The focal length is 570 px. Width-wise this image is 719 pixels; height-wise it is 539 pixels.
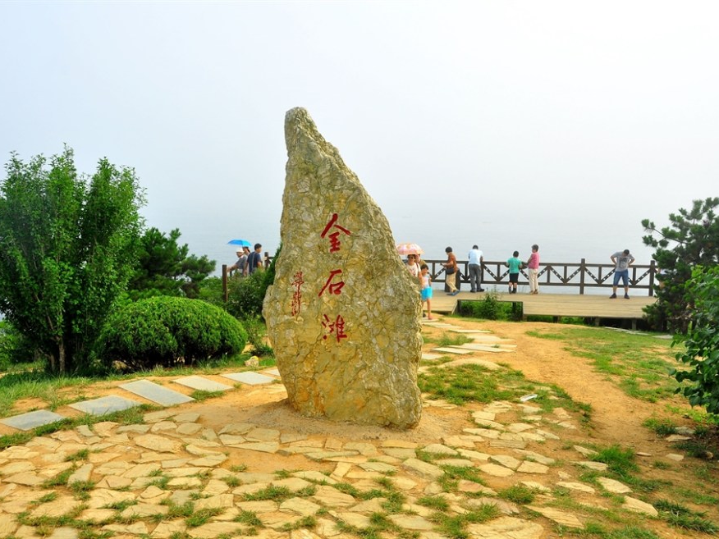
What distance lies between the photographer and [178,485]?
380cm

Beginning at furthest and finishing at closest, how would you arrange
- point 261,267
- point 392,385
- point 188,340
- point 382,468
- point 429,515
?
point 261,267
point 188,340
point 392,385
point 382,468
point 429,515

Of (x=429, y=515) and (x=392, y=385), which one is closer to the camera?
(x=429, y=515)

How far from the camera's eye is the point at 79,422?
16.3ft

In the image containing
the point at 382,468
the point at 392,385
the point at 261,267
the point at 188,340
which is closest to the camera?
the point at 382,468

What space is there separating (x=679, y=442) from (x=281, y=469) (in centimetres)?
370

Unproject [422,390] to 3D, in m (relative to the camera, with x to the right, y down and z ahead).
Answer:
(0.72, 1.40, 6.63)

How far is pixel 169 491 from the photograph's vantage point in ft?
12.1

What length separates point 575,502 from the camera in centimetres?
388

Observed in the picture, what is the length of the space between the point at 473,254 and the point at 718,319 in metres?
13.4

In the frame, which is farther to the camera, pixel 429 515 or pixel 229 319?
pixel 229 319

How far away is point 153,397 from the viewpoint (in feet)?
19.5

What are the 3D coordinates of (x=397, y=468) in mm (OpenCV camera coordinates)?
(286, 1493, 4305)

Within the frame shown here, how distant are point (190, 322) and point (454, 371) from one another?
3691 millimetres

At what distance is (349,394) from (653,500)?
2.45 metres

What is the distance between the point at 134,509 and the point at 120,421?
6.06 feet

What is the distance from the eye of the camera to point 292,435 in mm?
4917

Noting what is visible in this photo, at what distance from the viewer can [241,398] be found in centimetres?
615

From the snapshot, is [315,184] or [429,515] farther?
[315,184]

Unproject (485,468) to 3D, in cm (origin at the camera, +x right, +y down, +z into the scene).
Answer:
(96, 153, 440)

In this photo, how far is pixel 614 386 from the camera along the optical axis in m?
7.19

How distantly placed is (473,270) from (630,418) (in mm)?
12795

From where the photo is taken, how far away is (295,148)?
5.37 metres
